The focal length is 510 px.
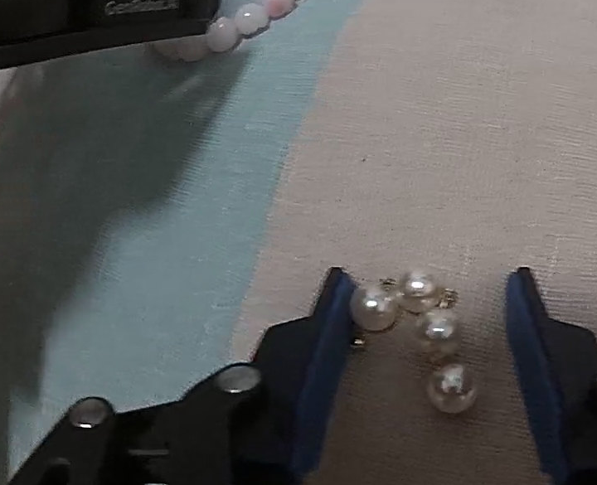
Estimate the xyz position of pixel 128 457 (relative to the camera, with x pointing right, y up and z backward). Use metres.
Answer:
(-0.031, -0.037, -0.079)

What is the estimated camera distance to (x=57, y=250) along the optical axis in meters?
0.17

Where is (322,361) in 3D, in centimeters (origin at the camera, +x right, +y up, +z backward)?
(0.4, -2.2, -9.4)

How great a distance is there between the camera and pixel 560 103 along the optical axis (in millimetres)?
127

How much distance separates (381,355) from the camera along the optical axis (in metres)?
0.12

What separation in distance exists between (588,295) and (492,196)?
3.6 cm

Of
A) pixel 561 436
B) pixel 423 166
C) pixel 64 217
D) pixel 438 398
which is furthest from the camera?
pixel 64 217

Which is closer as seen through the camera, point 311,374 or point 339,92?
point 311,374

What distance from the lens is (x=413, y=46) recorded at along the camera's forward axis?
149mm

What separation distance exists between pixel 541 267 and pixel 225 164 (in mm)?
96

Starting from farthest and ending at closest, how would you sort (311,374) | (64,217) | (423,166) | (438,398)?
(64,217) > (423,166) > (438,398) > (311,374)

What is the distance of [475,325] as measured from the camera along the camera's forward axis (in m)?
0.12

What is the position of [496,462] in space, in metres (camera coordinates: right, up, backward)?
(0.042, -0.053, -0.105)

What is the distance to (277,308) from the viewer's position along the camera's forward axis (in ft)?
0.44

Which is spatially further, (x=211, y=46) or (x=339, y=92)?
(x=211, y=46)

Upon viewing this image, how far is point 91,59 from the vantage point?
19.9 cm

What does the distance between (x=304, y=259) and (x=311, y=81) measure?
5.8cm

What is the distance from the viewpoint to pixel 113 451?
0.08 metres

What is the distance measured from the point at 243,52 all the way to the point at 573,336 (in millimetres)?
140

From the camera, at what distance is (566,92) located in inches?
5.01

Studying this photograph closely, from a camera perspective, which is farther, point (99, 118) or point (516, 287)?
point (99, 118)

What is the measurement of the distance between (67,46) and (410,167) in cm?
9.5
